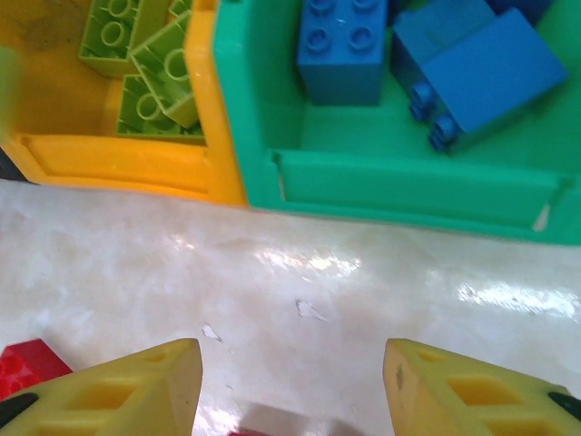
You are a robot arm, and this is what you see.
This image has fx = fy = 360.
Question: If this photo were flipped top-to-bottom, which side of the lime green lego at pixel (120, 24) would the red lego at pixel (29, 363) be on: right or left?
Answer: left

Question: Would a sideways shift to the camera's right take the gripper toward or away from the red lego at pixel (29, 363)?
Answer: away from

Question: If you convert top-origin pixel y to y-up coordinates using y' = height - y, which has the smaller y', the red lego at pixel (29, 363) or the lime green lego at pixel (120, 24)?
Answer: the red lego

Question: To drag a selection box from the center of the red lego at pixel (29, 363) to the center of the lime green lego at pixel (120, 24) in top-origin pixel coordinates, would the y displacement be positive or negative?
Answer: negative

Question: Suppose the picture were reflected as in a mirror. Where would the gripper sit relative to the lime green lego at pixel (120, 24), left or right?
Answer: left

